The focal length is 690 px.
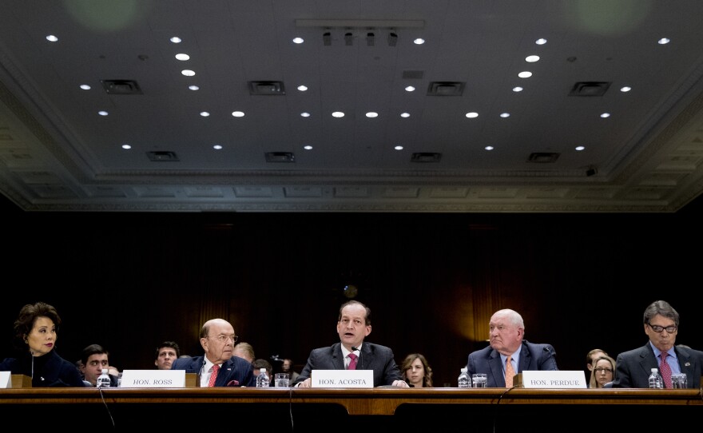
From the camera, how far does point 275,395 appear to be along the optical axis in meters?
3.10

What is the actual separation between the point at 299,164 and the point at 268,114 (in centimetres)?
191

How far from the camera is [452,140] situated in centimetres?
1057

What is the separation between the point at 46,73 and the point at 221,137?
8.93ft

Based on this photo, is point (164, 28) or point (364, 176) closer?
point (164, 28)

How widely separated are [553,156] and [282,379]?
8278 mm

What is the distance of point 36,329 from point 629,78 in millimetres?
7415

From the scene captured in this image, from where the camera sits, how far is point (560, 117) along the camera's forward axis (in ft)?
32.2

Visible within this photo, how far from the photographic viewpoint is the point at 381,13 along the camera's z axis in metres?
7.48

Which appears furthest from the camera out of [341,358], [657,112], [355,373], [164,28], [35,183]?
[35,183]

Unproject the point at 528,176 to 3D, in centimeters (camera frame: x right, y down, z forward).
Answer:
(303, -69, 1185)

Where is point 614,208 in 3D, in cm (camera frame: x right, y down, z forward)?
(485, -14, 1276)

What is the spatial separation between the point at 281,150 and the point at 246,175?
3.71ft

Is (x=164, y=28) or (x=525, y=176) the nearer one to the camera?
(x=164, y=28)

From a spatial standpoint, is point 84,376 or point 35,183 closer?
point 84,376

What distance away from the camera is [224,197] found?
41.6 ft

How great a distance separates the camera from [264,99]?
934 centimetres

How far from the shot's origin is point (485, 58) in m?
8.30

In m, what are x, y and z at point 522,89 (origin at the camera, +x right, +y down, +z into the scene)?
(2.22, -1.66, 9.02)

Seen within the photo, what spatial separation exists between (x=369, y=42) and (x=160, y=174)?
5367 millimetres

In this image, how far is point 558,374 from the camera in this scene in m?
3.61

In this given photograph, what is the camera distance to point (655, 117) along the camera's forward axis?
962cm

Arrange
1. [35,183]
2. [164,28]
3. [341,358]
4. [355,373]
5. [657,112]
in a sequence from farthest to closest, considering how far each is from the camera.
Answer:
[35,183] > [657,112] > [164,28] > [341,358] > [355,373]
